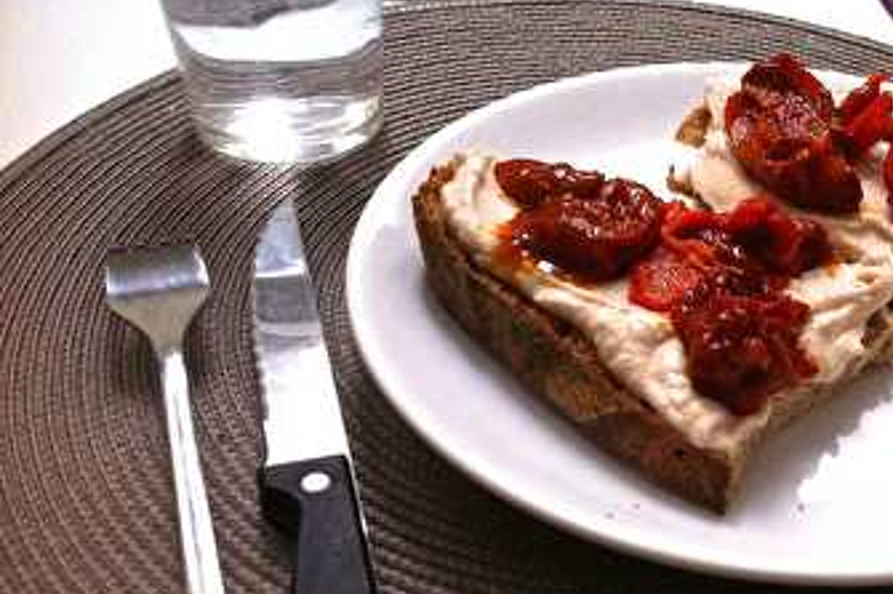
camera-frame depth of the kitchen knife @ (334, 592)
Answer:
43.3 cm
